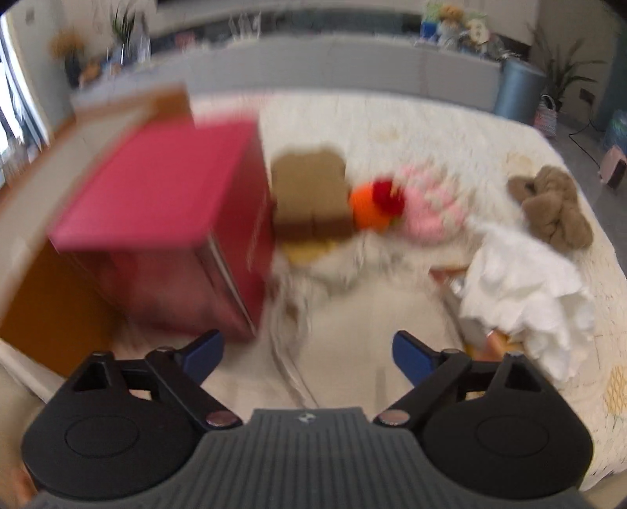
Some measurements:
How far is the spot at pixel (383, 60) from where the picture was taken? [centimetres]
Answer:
Estimated at 128.3 cm.
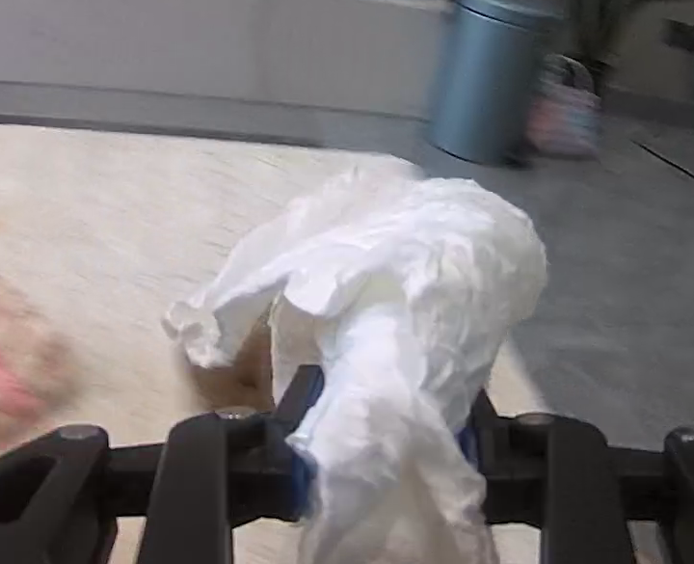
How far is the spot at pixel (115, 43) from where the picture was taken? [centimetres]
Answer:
Estimated at 163.4 cm.
